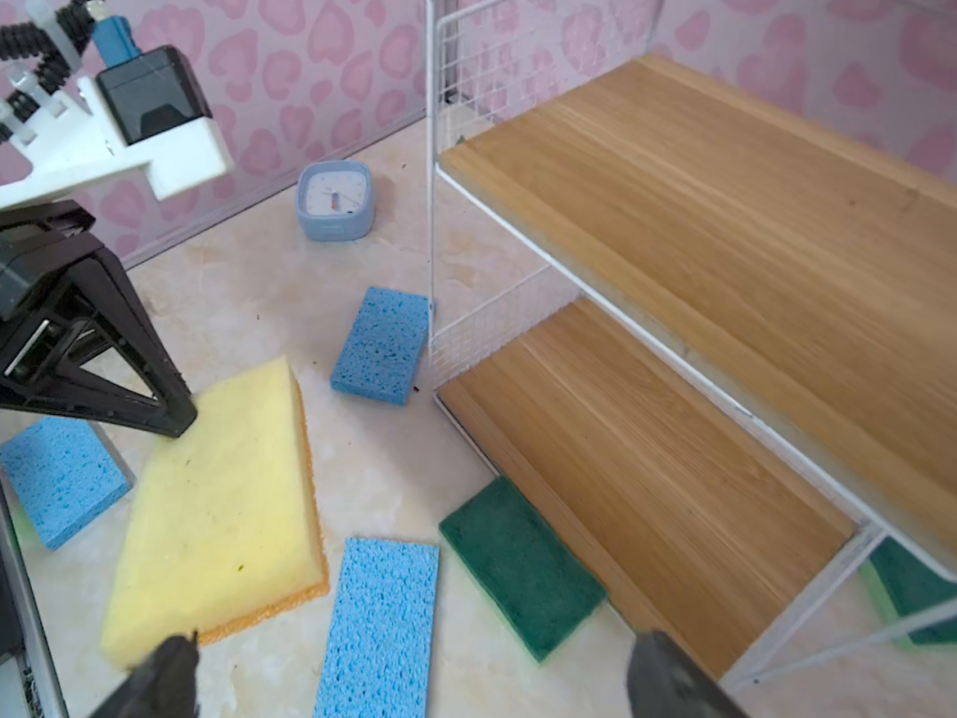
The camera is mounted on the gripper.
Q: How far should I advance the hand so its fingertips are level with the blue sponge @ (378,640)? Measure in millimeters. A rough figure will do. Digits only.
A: 205
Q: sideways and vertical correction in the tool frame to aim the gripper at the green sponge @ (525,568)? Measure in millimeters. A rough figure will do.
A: right 86, down 232
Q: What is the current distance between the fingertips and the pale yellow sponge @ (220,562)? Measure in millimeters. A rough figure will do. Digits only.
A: 110
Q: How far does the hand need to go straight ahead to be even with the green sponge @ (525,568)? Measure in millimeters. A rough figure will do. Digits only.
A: 239
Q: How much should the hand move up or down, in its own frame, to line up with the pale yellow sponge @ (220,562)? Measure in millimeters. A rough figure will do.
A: down 53
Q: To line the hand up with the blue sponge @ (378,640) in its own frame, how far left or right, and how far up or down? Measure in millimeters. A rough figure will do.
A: left 24, down 263
